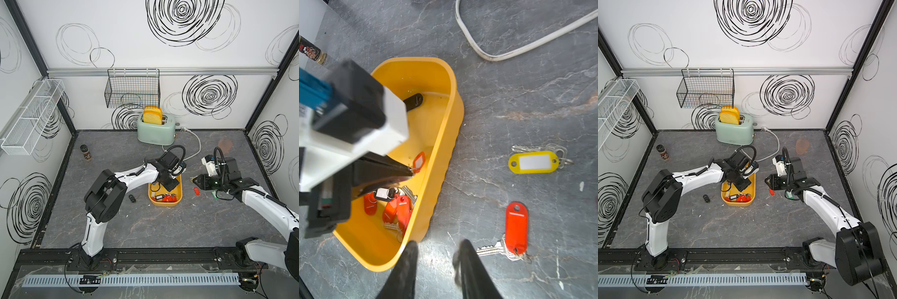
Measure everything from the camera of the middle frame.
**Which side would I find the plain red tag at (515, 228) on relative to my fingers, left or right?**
right

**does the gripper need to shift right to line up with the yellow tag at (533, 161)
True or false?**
true

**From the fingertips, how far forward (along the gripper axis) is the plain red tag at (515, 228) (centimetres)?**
~6.4 centimetres

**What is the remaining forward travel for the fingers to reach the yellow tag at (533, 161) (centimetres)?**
~9.8 centimetres

